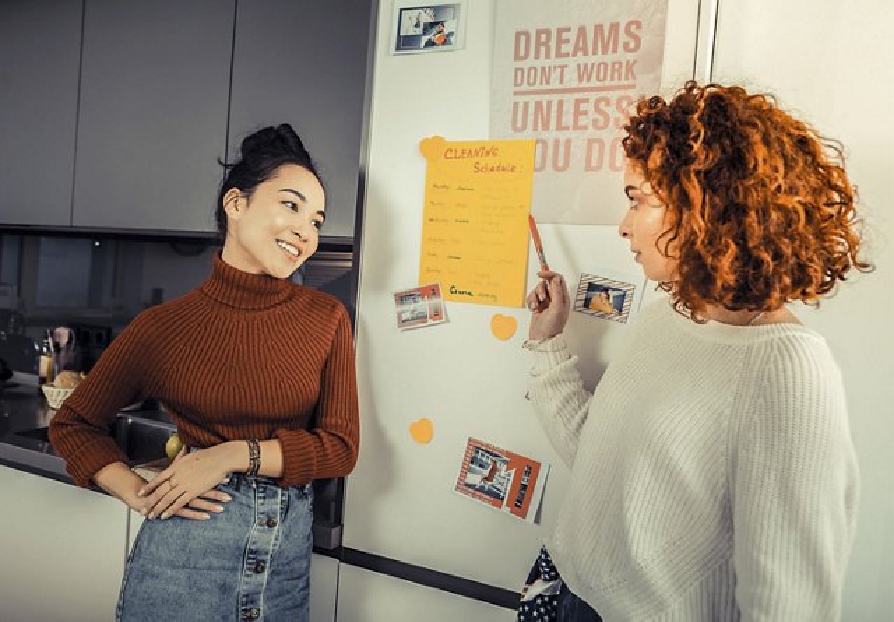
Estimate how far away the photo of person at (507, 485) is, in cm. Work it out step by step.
Opposite edges: (460, 466), (541, 494)
True size ≈ 15.2 cm
Apparent size = √((541 − 460)² + (494 − 466)²) = 86 px
Focal length ≈ 720 px
Depth = focal length × true size ÷ apparent size = 720 × 15.2 ÷ 86 = 127.3 cm
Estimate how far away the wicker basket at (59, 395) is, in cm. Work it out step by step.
Opposite edges: (41, 389), (74, 389)
True size ≈ 10.4 cm
Apparent size = 74 − 41 = 33 px
Depth = focal length × true size ÷ apparent size = 720 × 10.4 ÷ 33 = 226.9 cm
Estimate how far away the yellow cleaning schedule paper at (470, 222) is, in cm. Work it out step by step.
Opposite edges: (478, 140), (478, 304)
True size ≈ 29.8 cm
Apparent size = 304 − 140 = 164 px
Depth = focal length × true size ÷ apparent size = 720 × 29.8 ÷ 164 = 130.8 cm
